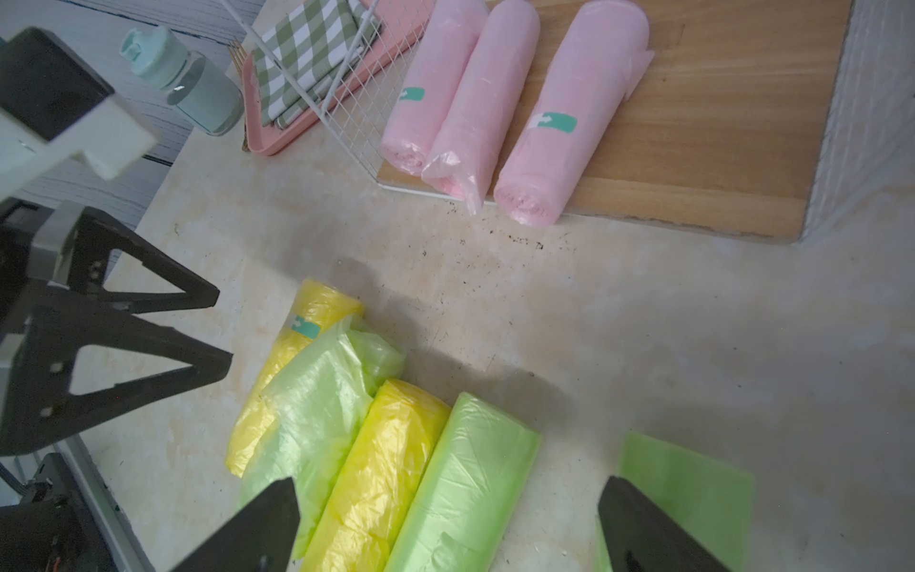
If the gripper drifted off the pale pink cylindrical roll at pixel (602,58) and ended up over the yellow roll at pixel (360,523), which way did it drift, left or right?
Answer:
Left.
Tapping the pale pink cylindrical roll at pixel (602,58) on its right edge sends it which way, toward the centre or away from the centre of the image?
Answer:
Toward the centre.
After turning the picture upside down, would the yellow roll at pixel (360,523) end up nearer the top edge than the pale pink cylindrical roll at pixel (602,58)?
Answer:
Yes.
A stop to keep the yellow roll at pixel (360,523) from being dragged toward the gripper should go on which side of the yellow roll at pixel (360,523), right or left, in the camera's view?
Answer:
Right.
